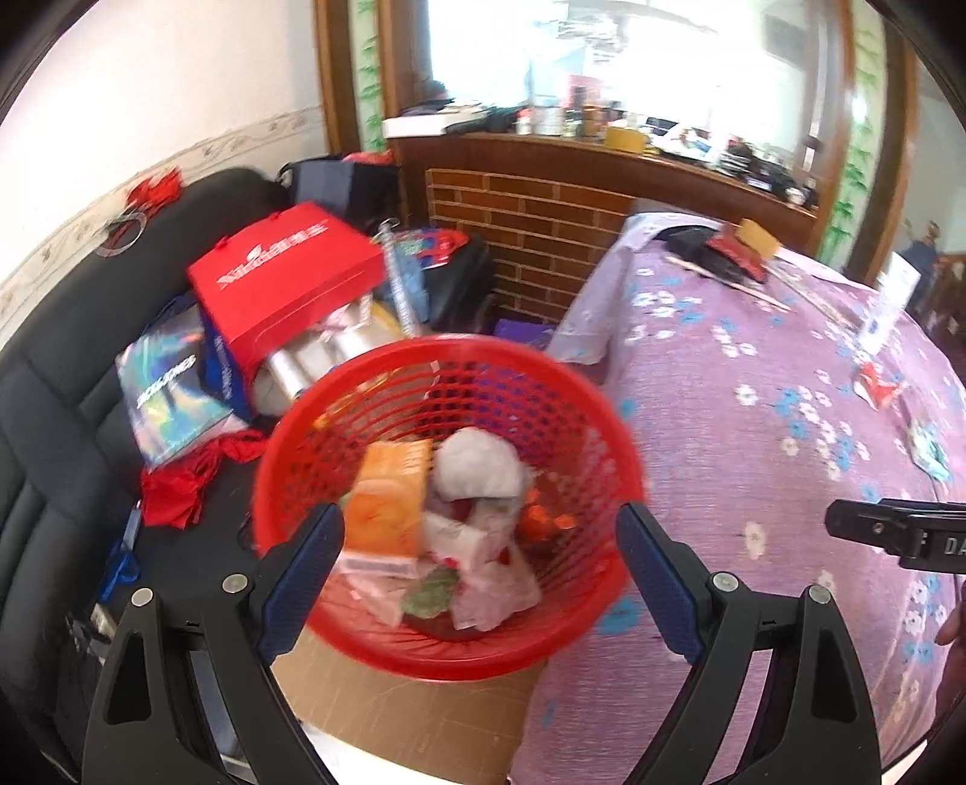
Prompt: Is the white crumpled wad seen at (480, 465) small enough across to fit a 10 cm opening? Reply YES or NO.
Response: YES

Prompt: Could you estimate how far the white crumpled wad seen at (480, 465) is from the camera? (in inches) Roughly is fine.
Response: 10 in

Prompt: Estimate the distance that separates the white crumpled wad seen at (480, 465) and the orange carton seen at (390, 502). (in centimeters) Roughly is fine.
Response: 7 cm

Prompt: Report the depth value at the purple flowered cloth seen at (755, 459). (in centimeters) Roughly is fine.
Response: 22 cm

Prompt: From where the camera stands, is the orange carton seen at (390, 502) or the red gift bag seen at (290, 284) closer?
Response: the orange carton

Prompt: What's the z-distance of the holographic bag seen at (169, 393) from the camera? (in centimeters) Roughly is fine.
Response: 52 cm

